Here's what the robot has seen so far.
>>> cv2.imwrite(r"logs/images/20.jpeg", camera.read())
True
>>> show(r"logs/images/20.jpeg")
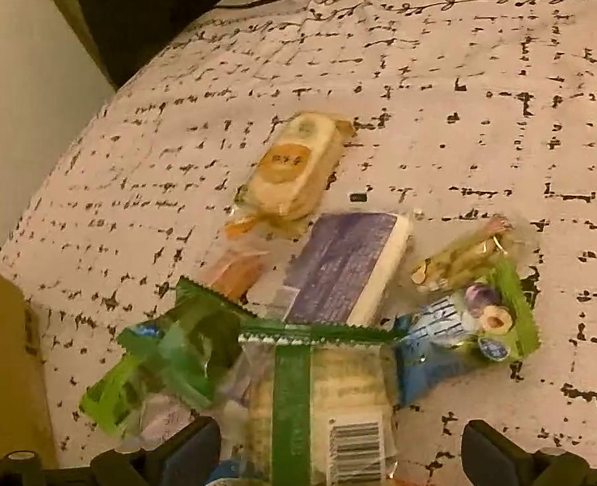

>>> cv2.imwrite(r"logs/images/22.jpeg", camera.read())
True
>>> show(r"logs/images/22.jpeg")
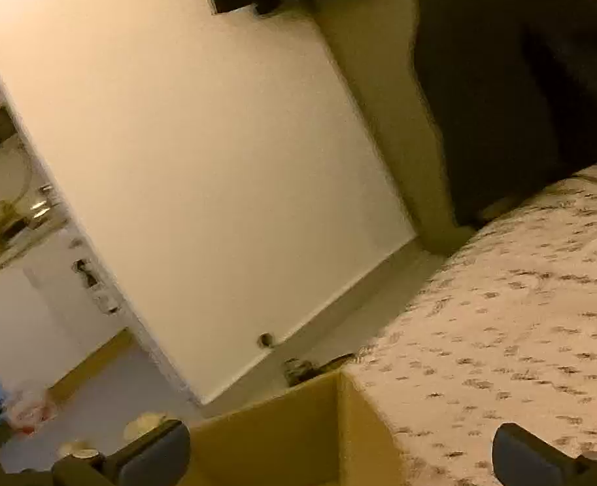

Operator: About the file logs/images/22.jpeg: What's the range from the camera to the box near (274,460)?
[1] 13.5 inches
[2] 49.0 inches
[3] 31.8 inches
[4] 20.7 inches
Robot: 1
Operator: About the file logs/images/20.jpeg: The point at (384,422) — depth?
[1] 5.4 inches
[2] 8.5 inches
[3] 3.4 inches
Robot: 1
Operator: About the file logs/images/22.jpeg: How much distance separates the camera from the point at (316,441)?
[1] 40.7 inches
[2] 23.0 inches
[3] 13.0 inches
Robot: 3
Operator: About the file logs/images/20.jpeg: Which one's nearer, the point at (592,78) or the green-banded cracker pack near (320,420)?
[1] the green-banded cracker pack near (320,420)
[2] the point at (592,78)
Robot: 1
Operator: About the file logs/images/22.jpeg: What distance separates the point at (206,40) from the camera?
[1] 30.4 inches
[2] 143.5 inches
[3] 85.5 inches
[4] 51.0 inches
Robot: 4
